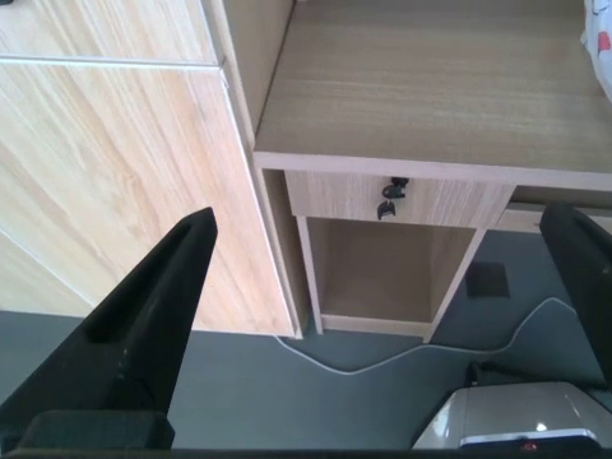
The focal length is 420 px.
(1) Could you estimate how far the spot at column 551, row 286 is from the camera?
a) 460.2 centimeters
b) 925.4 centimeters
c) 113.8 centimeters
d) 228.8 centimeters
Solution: c
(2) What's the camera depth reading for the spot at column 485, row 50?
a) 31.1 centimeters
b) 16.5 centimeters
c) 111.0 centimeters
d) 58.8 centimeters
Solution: d
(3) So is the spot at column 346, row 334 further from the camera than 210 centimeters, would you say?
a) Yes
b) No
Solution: b
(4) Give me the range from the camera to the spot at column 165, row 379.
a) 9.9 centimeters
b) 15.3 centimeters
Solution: a
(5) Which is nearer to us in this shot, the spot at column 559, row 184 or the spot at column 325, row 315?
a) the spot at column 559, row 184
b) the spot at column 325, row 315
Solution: a
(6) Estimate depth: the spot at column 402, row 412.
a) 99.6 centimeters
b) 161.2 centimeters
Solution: a
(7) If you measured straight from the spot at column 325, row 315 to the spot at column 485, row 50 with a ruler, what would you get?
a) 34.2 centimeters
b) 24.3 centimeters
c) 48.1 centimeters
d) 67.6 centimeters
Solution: d
